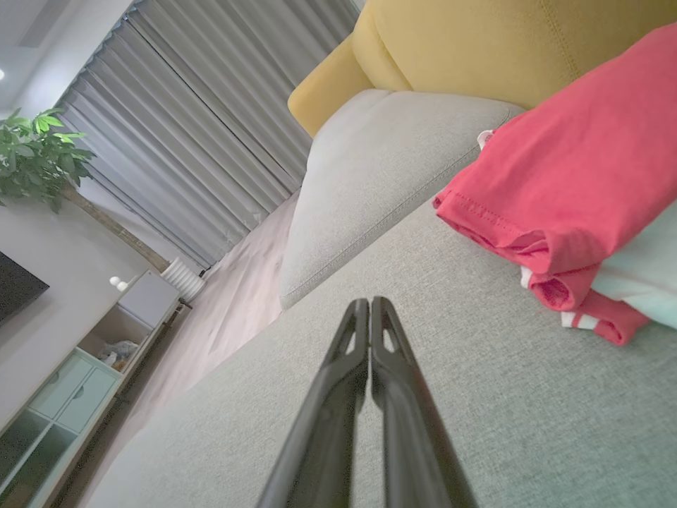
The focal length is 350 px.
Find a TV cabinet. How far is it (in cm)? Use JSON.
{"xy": [90, 360], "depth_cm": 203.9}
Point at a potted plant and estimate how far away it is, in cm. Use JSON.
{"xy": [34, 162], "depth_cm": 250.2}
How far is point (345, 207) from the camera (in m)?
0.655
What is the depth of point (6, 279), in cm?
212.7
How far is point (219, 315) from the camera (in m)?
2.245
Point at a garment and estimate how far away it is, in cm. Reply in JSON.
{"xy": [620, 170], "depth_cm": 15.1}
